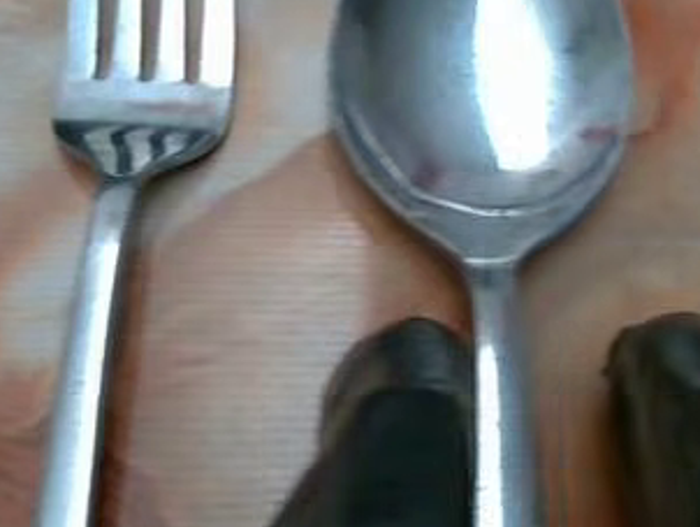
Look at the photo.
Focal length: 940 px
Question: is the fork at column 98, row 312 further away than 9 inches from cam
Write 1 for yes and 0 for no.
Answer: 0

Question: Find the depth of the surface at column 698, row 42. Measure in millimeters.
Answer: 153 millimeters

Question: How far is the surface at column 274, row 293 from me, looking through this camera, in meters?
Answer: 0.115 meters

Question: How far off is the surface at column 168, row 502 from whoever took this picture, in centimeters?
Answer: 9.7 centimeters

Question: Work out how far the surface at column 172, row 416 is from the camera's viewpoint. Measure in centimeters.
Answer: 10.4 centimeters

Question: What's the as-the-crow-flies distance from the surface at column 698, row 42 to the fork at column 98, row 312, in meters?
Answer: 0.105 meters

